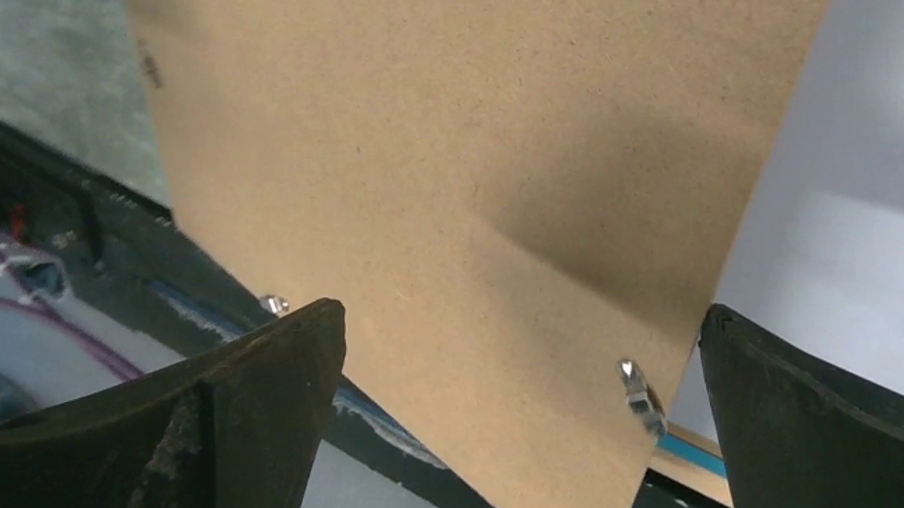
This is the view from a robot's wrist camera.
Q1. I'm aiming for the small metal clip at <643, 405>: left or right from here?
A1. right

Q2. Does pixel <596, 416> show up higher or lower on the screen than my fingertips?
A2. lower

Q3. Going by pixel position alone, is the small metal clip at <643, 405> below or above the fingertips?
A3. below

